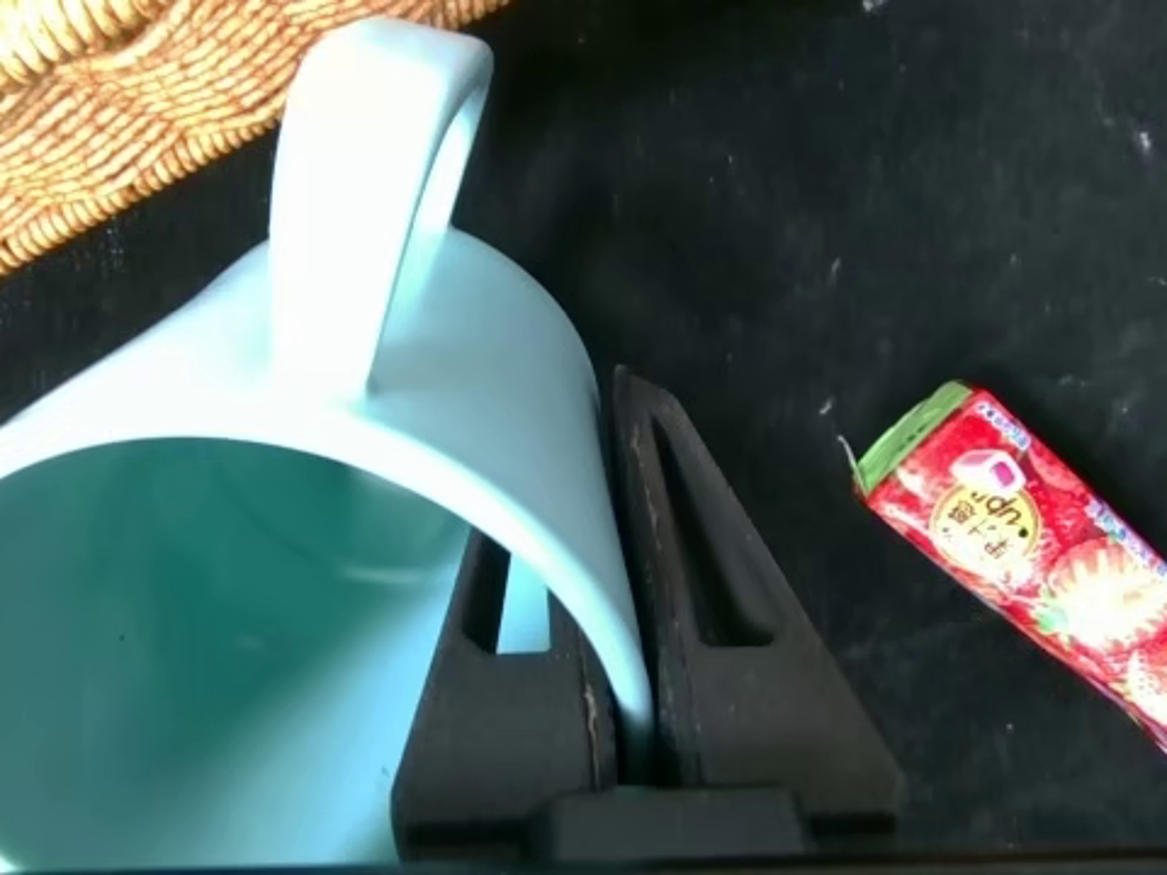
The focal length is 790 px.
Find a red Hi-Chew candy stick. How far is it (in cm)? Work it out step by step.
Pixel: (968, 487)
Endpoints: (1072, 666), (1166, 565)
Span in the image = sqrt((1166 - 1072)^2 + (666 - 565)^2) = 138 px
Actual span ≈ 2.5 cm
Distance = focal length * actual span / span in the image = 790 * 2.5 / 138 = 14.3 cm
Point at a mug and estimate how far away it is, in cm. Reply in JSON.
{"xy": [239, 628], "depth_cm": 13.6}
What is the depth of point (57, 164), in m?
0.142
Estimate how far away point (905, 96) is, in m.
0.143
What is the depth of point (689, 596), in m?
0.084
